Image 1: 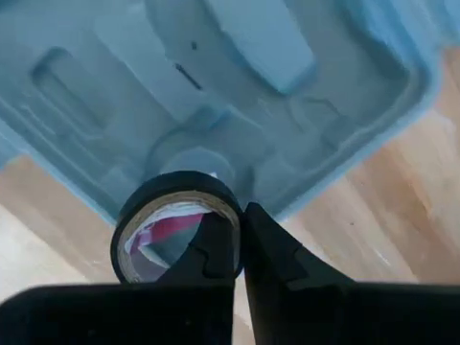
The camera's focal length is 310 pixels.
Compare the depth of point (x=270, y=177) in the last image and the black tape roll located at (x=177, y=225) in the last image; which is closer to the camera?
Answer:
The closer one is the black tape roll located at (x=177, y=225) in the last image.
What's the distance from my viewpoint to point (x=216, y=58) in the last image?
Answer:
0.110 m from the camera.
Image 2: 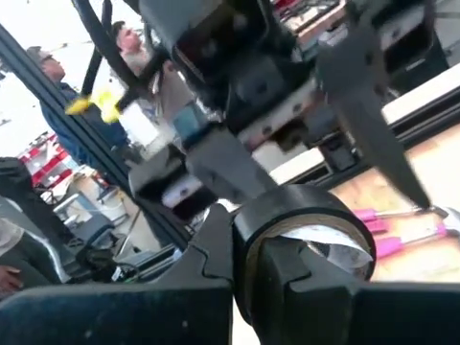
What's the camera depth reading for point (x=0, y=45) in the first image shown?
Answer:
Estimated at 0.102 m.
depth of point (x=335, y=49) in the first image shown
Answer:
The depth is 0.110 m.
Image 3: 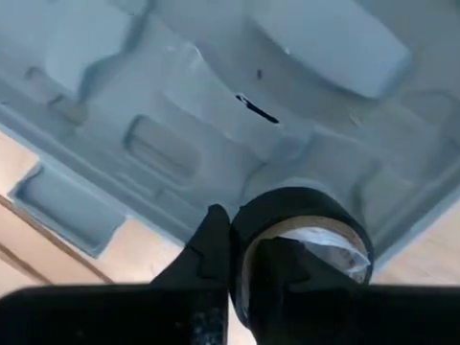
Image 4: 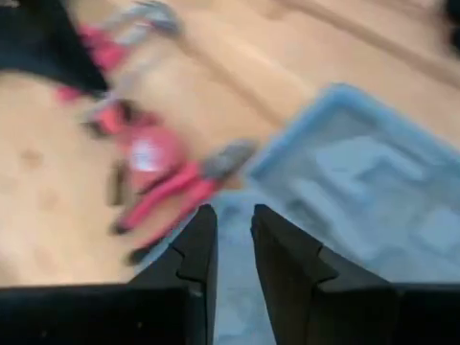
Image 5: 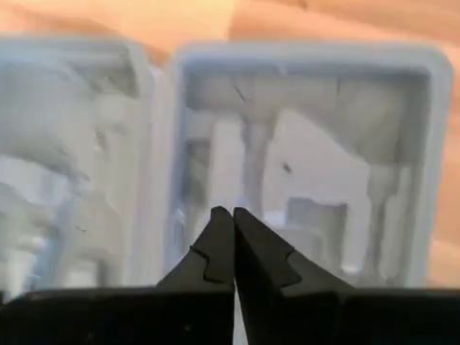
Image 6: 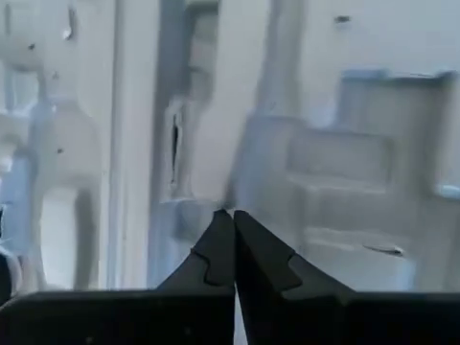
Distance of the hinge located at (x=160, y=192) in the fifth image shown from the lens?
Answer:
Estimated at 0.161 m.
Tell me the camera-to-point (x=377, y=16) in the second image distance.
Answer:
Looks like 0.159 m.
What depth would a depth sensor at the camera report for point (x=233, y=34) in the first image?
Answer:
Somewhere near 0.105 m.
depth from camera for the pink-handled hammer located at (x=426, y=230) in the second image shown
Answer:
About 0.406 m from the camera.
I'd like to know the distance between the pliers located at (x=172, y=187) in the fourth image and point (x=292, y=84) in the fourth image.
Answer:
Roughly 0.152 m.
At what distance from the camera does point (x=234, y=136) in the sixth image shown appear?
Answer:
Roughly 0.103 m from the viewpoint.
